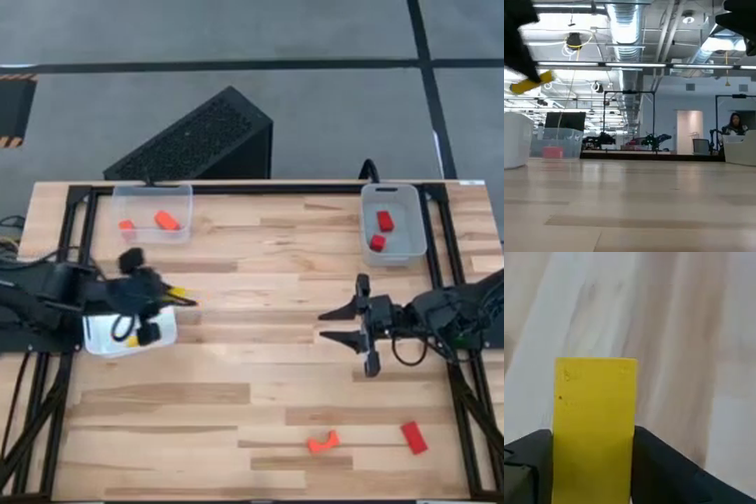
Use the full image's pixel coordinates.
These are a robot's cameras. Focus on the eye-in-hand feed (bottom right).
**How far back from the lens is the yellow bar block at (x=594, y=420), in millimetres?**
101 millimetres

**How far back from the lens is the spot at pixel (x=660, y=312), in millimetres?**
317 millimetres

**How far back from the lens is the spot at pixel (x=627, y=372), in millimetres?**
105 millimetres

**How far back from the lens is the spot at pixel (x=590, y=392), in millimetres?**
102 millimetres

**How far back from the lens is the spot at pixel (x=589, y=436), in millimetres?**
101 millimetres

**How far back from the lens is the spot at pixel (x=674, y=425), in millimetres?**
269 millimetres

